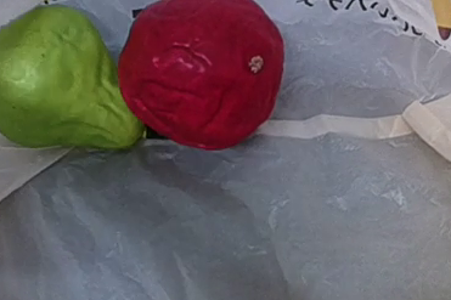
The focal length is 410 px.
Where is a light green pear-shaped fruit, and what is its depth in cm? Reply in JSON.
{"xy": [56, 78], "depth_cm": 16.5}
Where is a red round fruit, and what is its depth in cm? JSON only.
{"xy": [202, 67], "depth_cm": 15.2}
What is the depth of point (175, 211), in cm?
19.0
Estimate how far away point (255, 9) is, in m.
0.162
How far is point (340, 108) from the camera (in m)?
0.207
